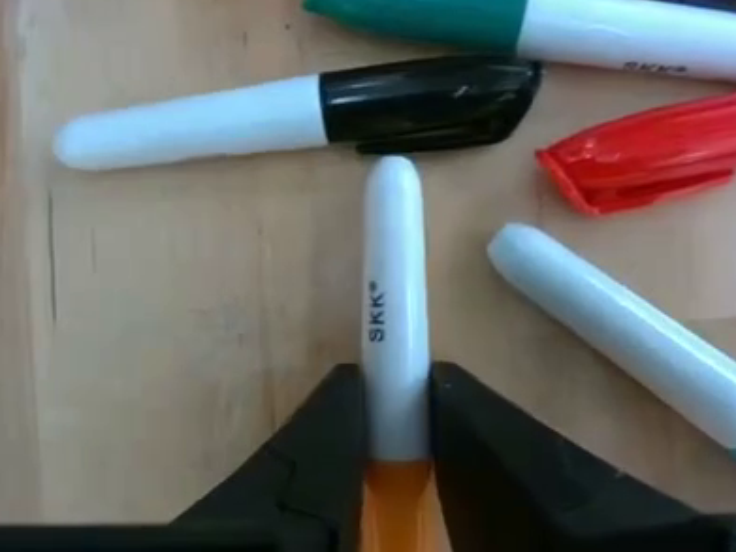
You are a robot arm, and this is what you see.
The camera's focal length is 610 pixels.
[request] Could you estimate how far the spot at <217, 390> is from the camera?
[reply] Roughly 4.3 in.
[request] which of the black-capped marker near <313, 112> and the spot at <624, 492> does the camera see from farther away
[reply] The black-capped marker near <313, 112>.
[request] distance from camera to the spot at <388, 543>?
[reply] Roughly 3.6 in.
